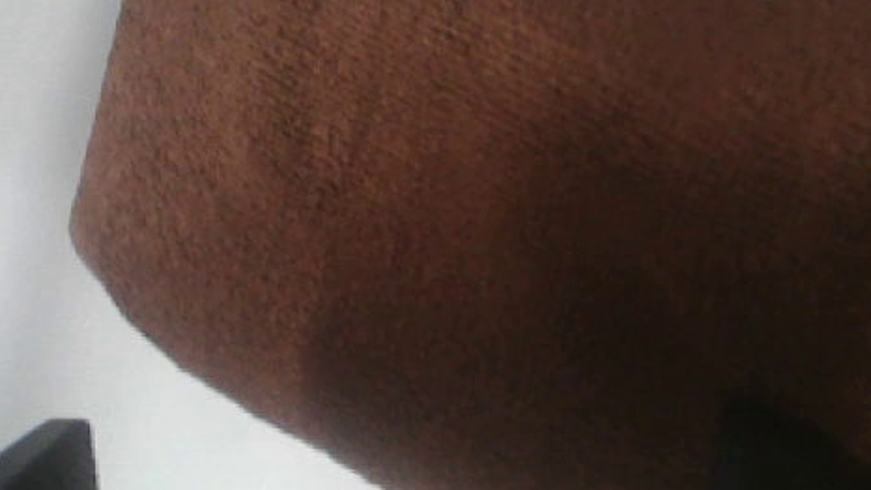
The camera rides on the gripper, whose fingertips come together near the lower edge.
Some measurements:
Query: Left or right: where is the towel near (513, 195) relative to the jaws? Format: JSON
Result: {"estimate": "right"}
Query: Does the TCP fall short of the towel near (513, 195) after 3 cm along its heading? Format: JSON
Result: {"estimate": false}
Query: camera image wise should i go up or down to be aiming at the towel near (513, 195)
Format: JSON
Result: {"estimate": "up"}
